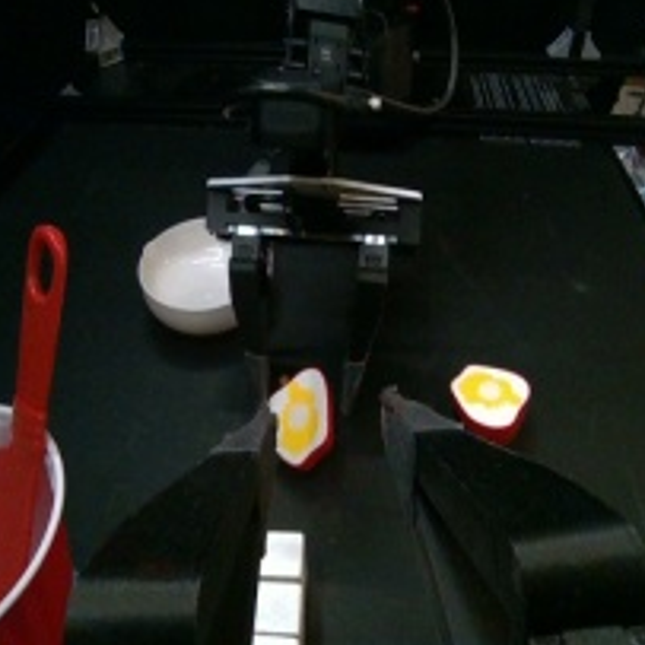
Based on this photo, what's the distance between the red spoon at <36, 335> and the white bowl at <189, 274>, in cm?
29.7
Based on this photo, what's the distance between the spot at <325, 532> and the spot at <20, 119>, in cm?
71.2
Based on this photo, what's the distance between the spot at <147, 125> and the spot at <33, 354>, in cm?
62.3
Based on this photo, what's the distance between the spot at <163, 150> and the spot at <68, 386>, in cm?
37.5
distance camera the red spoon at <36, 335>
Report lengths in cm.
23.9
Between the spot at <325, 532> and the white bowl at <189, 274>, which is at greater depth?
white bowl at <189, 274>
